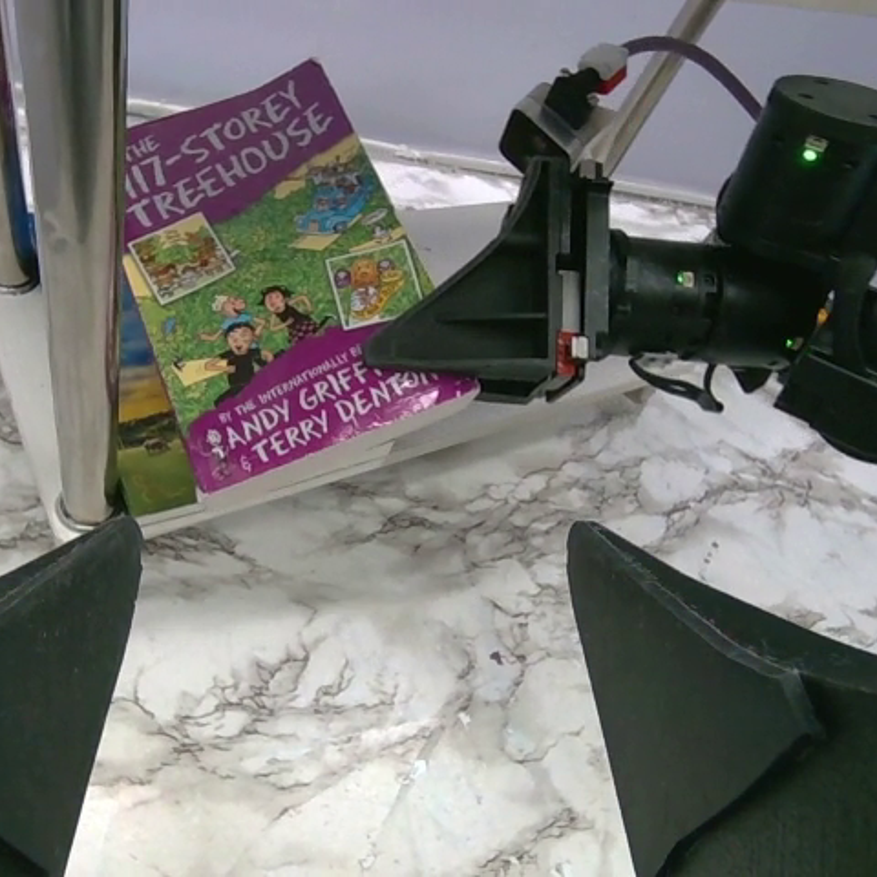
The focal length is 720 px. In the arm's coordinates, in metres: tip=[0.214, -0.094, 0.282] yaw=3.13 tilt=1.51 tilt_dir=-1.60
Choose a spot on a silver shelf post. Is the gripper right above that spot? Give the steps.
Silver shelf post: at (73, 41)
Spot straight below the gripper: (210, 790)
Error right in the image: about -0.079 m
Error up in the image: about 0.103 m
Image right, in the arm's axes = (cos(yaw), sin(yaw)) = (cos(3.13), sin(3.13)) = (-1.000, 0.012)
Image up, in the arm's axes = (-sin(yaw), cos(yaw)) = (-0.012, -1.000)
Move = error right * image right + error up * image up = -0.079 * (-1.000, 0.012) + 0.103 * (-0.012, -1.000) = (0.078, -0.104) m
Goal = tip + move = (0.214, -0.094) + (0.078, -0.104) = (0.292, -0.198) m
Distance to move = sqrt(0.078^2 + (-0.104)^2) = 0.130 m
Lined up (within 0.02 m)? 0.130 >= 0.02, so no
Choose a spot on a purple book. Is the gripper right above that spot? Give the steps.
Purple book: at (267, 251)
Spot straight below the gripper: (210, 790)
Error right in the image: about -0.020 m, ignoring height (the point only appears right of the landing spot because of the viewpoint)
Error up in the image: about 0.202 m
Image right, in the arm's axes = (cos(yaw), sin(yaw)) = (cos(3.13), sin(3.13)) = (-1.000, 0.012)
Image up, in the arm's axes = (-sin(yaw), cos(yaw)) = (-0.012, -1.000)
Move = error right * image right + error up * image up = -0.020 * (-1.000, 0.012) + 0.202 * (-0.012, -1.000) = (0.018, -0.202) m
Goal = tip + move = (0.214, -0.094) + (0.018, -0.202) = (0.232, -0.296) m
Distance to move = sqrt(0.018^2 + (-0.202)^2) = 0.203 m
Lined up (within 0.02 m)? 0.203 >= 0.02, so no
